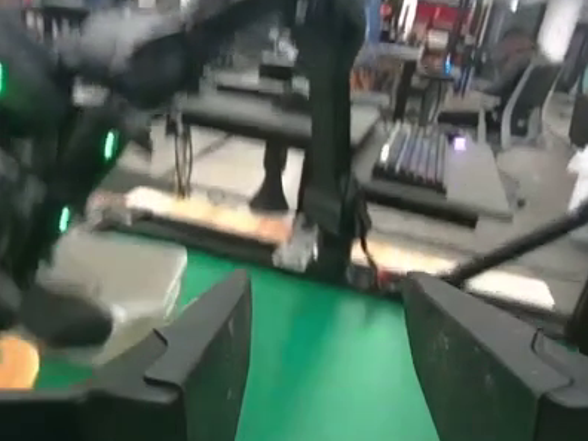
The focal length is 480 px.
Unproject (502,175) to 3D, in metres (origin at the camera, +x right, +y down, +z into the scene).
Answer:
(0.504, -0.108, 1.168)

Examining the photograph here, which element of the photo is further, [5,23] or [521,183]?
[521,183]

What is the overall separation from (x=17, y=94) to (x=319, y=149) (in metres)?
0.400

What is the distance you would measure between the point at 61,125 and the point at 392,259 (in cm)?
59.7

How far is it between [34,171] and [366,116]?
1009 millimetres

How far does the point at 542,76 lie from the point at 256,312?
3.483 meters

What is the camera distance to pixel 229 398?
8.2 centimetres

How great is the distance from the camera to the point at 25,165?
0.300 meters

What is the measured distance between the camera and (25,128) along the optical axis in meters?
0.286

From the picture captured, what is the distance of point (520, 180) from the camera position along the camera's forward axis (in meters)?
3.614

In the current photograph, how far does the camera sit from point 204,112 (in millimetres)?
1054

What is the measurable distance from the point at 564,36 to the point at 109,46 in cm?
454.3

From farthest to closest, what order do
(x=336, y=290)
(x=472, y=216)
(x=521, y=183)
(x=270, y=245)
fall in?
1. (x=521, y=183)
2. (x=472, y=216)
3. (x=270, y=245)
4. (x=336, y=290)

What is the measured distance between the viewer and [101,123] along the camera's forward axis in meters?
0.318

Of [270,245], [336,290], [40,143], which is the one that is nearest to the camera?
[40,143]

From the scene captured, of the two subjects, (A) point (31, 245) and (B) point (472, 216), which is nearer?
(A) point (31, 245)

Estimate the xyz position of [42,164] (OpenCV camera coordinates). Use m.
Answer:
(-0.161, -0.036, 0.302)

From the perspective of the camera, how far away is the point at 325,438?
464 mm

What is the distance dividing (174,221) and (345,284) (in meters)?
0.305

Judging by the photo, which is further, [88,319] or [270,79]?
[270,79]

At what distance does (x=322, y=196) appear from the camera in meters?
0.660

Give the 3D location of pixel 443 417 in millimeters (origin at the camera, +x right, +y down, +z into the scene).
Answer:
(27, 36, 88)

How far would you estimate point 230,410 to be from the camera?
0.276 feet
